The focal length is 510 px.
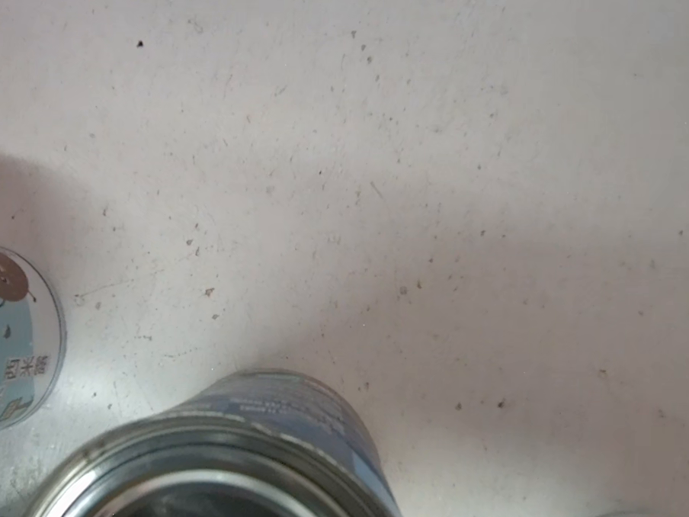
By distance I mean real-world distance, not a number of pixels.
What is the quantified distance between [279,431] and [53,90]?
0.611 ft

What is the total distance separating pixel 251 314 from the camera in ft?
0.647

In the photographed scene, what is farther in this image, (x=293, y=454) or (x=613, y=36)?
(x=613, y=36)

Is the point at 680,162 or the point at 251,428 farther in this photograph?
the point at 680,162

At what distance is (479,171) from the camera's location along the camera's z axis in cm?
20.7

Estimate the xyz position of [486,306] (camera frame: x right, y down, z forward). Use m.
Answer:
(0.050, 0.018, 0.202)

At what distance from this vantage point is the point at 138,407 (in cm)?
19.1

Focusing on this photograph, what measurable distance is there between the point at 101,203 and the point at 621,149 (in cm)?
19.7

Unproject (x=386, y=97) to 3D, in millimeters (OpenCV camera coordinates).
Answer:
(13, -56, 209)

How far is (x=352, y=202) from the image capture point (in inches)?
8.02

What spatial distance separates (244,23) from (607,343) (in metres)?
0.178

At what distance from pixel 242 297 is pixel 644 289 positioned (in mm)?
145

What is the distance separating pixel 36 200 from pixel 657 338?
0.796 feet

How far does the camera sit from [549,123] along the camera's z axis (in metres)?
0.210

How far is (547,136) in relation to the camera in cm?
20.9

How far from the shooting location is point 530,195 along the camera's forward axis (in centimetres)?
20.7

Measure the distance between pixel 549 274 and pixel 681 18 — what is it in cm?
9.5

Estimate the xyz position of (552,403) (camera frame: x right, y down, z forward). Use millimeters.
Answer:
(73, 51, 198)

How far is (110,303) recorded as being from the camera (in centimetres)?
19.5

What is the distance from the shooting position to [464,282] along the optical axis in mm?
202

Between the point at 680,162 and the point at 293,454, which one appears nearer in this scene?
the point at 293,454
